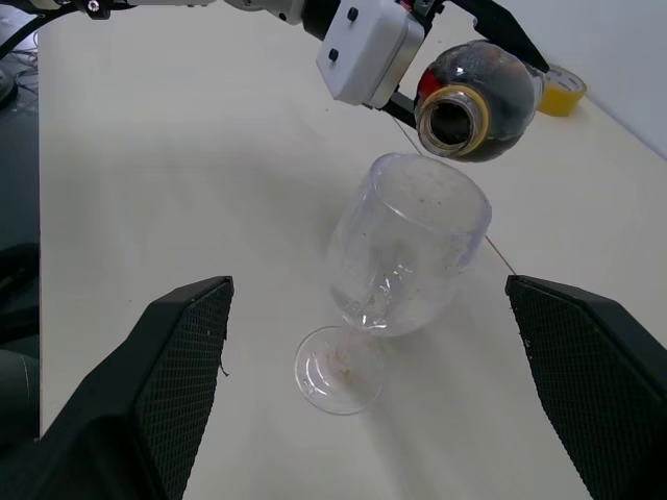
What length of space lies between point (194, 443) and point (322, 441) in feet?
0.717

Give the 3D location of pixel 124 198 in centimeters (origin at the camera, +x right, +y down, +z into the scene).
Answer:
(-18.3, -4.8, 36.7)

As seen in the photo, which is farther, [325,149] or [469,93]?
[325,149]

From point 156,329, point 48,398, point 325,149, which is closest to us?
point 156,329

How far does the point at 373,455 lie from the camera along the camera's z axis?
0.274 meters

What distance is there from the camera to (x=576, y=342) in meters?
0.075

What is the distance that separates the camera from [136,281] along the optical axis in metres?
0.319

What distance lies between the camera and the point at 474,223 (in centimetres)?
19.4

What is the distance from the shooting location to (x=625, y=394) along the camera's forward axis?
63 millimetres

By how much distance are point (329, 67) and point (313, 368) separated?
20.5cm

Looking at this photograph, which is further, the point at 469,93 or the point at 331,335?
the point at 331,335

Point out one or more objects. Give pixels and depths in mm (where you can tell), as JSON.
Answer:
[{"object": "drink", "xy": [500, 88]}, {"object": "bottle", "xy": [479, 99], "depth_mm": 180}]

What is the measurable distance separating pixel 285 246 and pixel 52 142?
0.251 m

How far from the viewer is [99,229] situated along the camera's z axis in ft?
1.119

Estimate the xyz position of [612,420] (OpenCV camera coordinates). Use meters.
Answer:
(0.046, 0.027, 0.066)

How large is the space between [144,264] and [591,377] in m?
0.323

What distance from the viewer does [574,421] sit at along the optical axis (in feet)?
0.249

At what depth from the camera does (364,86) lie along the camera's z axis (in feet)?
0.645
